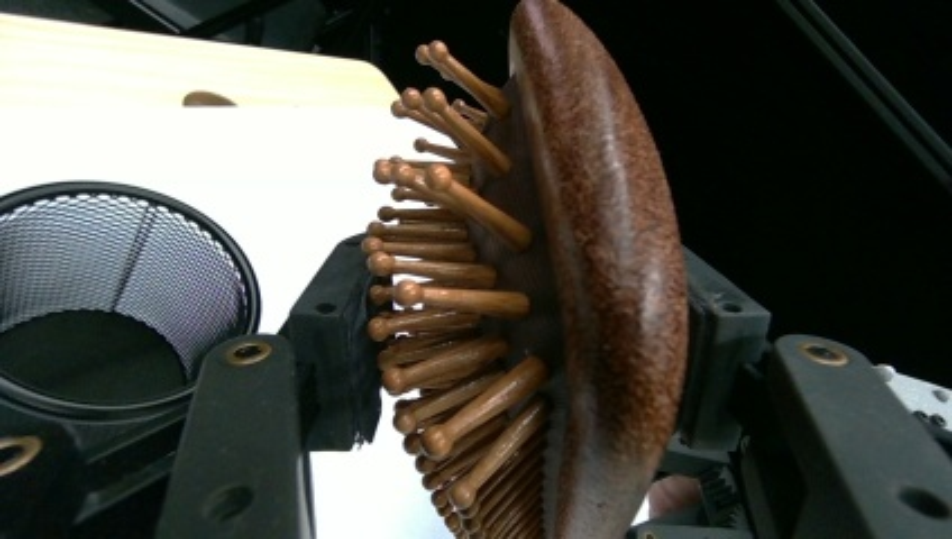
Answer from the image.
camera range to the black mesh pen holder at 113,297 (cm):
23.0
